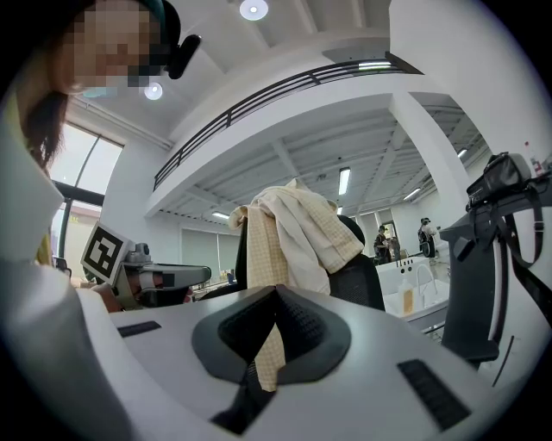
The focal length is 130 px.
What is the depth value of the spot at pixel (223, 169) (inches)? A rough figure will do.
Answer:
Around 82 in.
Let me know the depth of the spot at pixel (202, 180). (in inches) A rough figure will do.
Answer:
That's 88 in.
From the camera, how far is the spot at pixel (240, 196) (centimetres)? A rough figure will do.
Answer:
Depth: 308 cm.
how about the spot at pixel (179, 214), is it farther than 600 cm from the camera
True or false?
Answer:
false
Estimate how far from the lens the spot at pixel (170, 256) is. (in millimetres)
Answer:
That's 3001 mm.
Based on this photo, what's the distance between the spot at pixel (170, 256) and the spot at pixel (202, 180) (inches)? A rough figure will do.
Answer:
Looks like 99 in.
